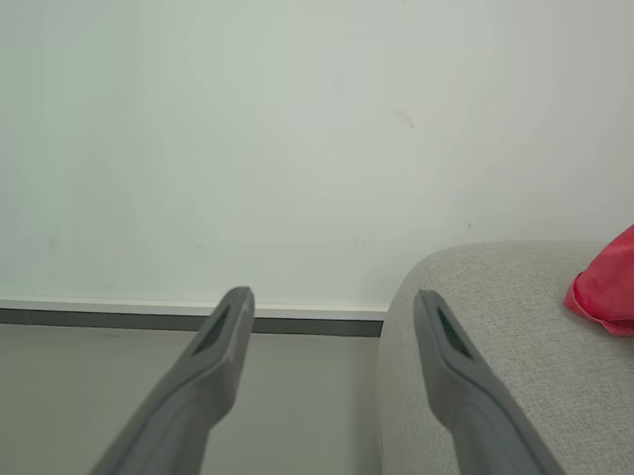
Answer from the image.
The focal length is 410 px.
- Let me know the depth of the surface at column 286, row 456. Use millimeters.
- 586 millimeters
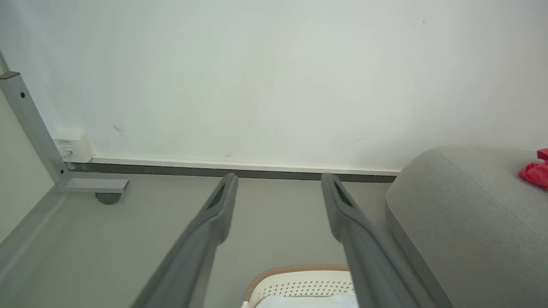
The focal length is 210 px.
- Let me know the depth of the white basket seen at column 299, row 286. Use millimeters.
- 436 millimeters
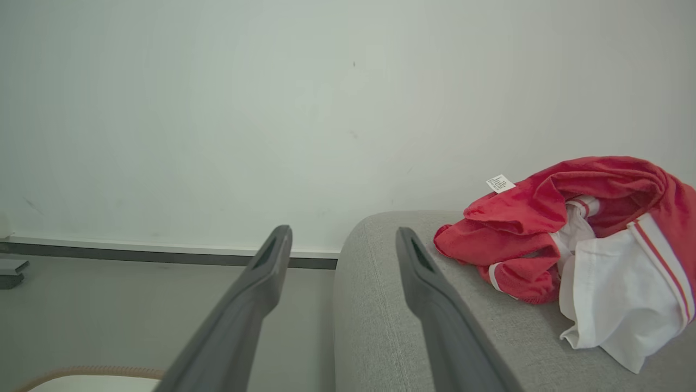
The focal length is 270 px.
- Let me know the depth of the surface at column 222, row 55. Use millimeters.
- 582 millimeters
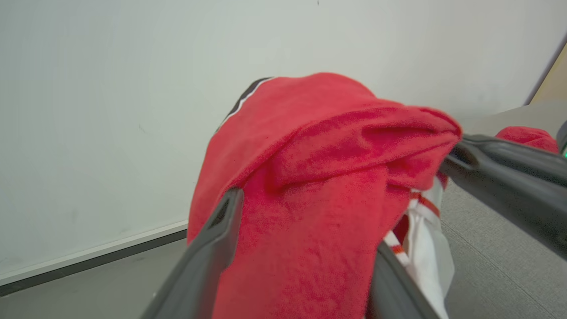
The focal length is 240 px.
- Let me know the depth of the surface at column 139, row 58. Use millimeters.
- 460 millimeters
